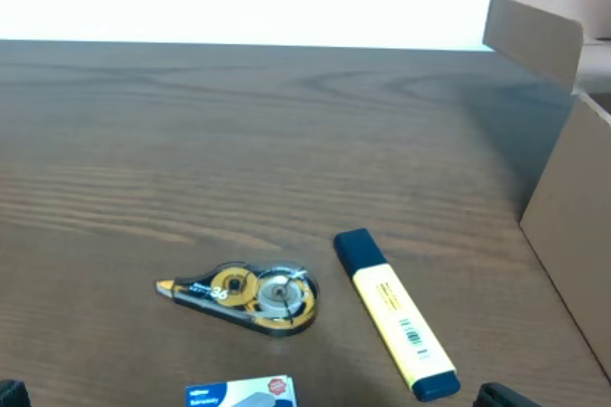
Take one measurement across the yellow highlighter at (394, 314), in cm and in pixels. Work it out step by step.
True size: about 2.4 cm
Edges: (376, 325), (413, 303)
Apparent size = sqrt((413 - 376)^2 + (325 - 303)^2) = 43 px
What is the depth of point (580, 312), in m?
0.265
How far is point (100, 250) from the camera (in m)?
0.329
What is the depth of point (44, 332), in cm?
27.9
